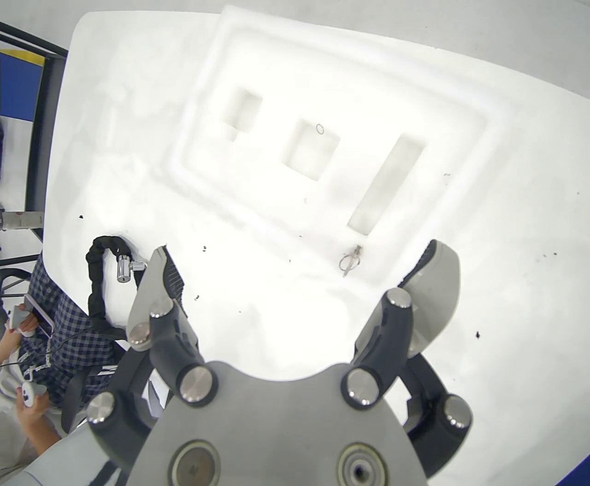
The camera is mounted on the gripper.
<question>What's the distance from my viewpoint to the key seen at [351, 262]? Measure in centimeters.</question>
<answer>21.8 cm</answer>
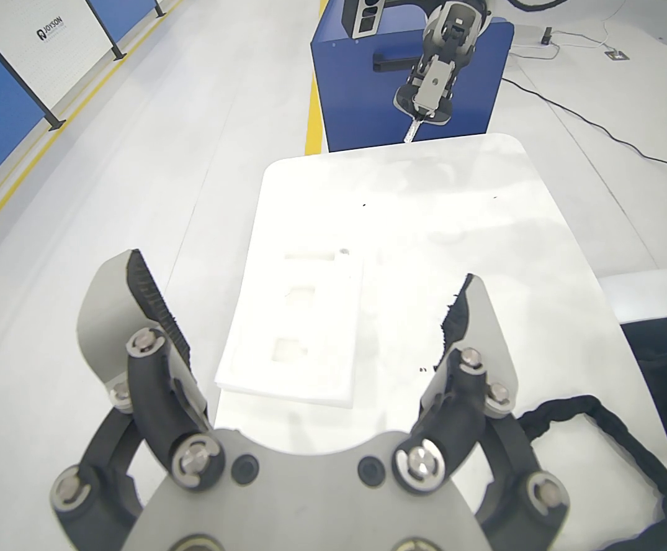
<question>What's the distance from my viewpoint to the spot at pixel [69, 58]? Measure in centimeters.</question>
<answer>259.6 cm</answer>
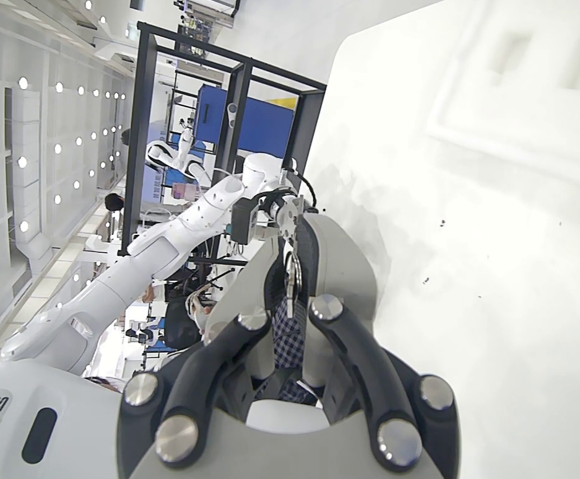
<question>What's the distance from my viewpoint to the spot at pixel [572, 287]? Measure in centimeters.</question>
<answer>25.1 cm</answer>
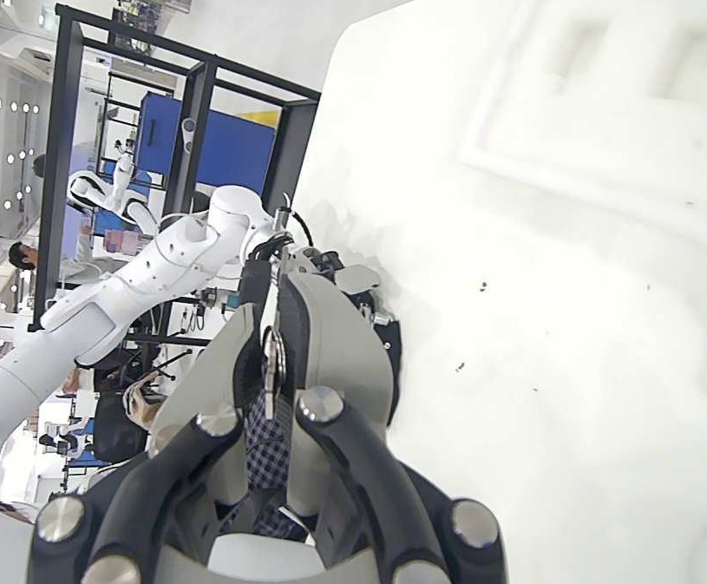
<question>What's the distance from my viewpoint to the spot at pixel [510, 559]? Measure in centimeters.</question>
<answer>36.0 cm</answer>
